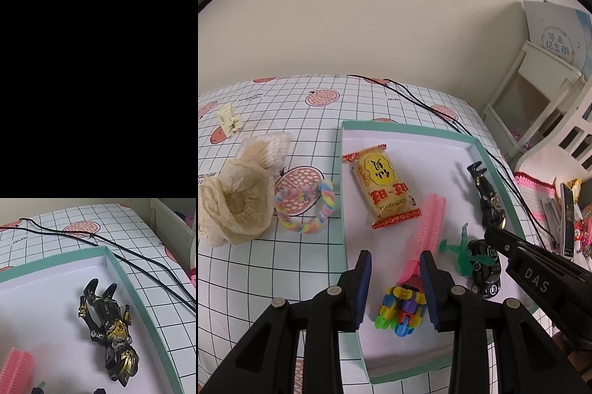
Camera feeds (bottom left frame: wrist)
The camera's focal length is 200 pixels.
distant one of the teal-rimmed white tray @ column 27, row 270, the surface at column 69, row 371: the teal-rimmed white tray @ column 27, row 270
nearest pick (the surface at column 136, row 236, the pink comb @ column 12, row 388): the pink comb @ column 12, row 388
d(the surface at column 189, row 279, the teal-rimmed white tray @ column 27, row 270): 22 cm
the surface at column 15, row 253 distance to camera: 32 cm
camera-to-surface at column 158, row 308 distance: 22 cm
